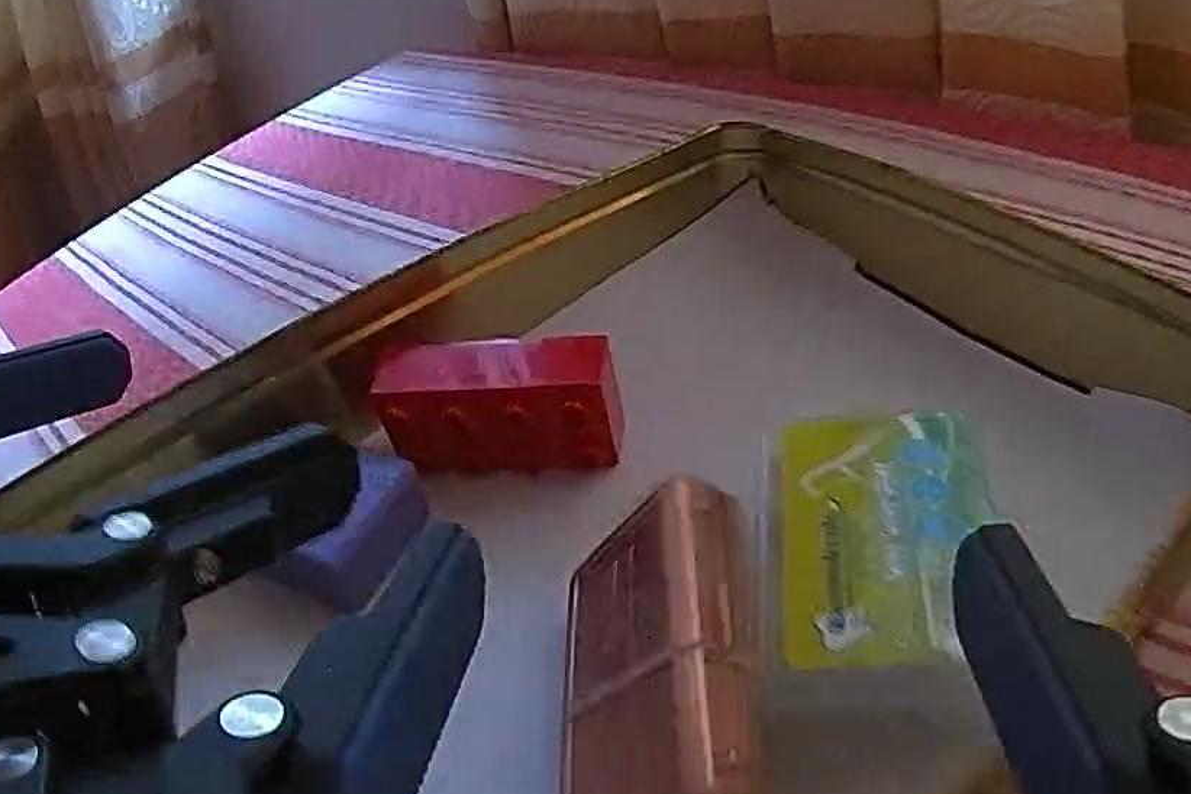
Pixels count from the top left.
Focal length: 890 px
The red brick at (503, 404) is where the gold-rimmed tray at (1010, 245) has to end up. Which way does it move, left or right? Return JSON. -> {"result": "left"}
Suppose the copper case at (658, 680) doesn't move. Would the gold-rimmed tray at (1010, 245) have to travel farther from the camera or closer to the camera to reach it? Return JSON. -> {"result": "closer"}
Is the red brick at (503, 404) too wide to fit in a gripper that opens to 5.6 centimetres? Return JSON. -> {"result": false}
